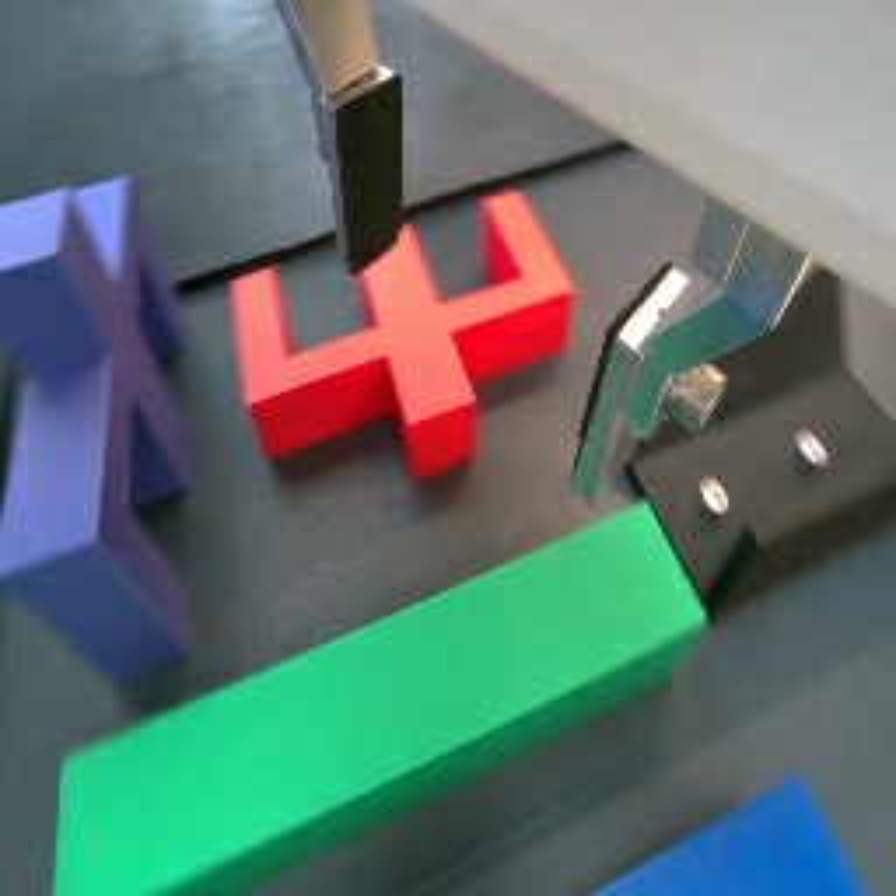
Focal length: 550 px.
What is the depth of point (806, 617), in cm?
21.0
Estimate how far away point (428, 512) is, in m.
0.240
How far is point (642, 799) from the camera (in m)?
0.184
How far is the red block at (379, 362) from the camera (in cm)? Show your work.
Actual span ≈ 15.2 cm
Opposite edges: (247, 405), (570, 301)
Span in the image = √((570 − 247)² + (405 − 301)²) = 339 px
Distance = focal length × actual span ÷ span in the image = 550 × 15.2 ÷ 339 = 24.7 cm
